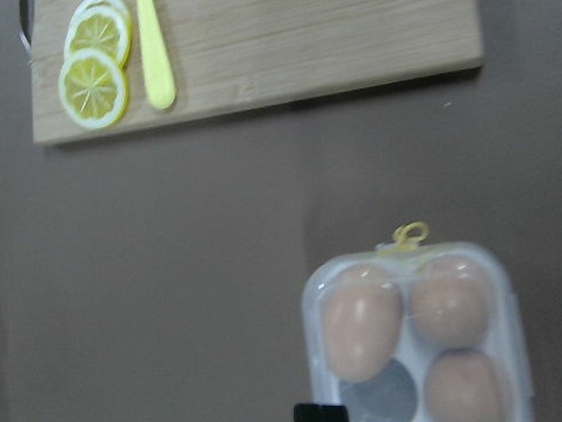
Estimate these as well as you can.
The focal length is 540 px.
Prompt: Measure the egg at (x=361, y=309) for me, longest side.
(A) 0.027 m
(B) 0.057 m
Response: B

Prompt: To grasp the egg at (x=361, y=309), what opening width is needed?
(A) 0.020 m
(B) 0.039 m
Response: B

